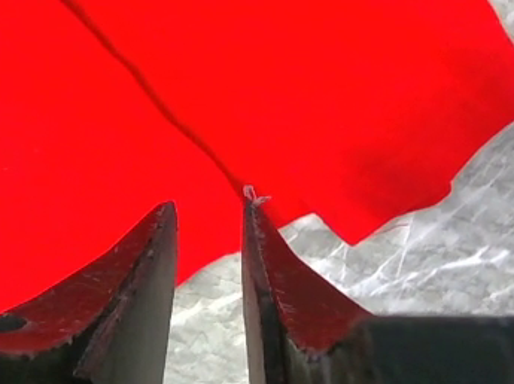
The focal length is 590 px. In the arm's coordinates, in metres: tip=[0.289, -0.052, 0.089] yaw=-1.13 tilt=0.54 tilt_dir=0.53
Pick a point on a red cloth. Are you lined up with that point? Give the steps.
Red cloth: pixel (118, 3)
Spot straight below the gripper: (227, 126)
Gap right in the picture: about -0.039 m
Gap up in the picture: about 0.046 m
Picture right, in the arm's axes = (cos(yaw), sin(yaw)) = (cos(-1.13), sin(-1.13)) = (0.427, -0.904)
Picture up, in the arm's axes = (-sin(yaw), cos(yaw)) = (0.904, 0.427)
Move = gap right * picture right + gap up * picture up = -0.039 * (0.427, -0.904) + 0.046 * (0.904, 0.427) = (0.025, 0.055) m
Target = tip + move = (0.289, -0.052) + (0.025, 0.055) = (0.314, 0.003) m
Distance to move = sqrt(0.025^2 + 0.055^2) = 0.060 m
Lined up (within 0.02 m)? 0.060 >= 0.02, so no
